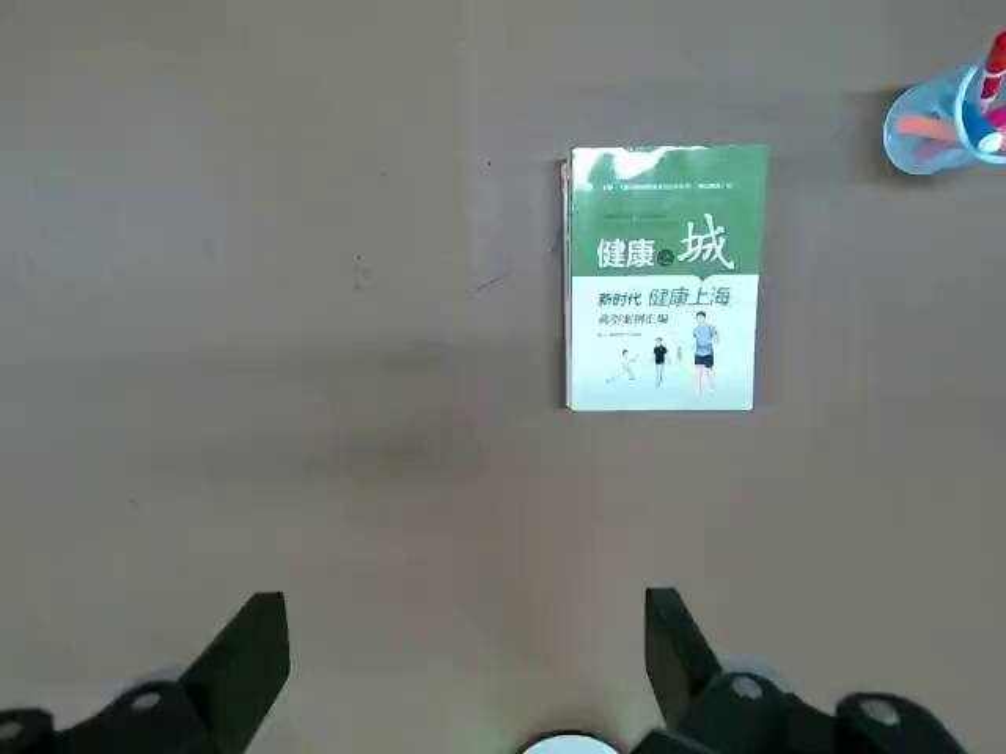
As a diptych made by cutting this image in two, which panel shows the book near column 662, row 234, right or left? right
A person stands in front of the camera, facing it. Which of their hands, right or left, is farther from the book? right
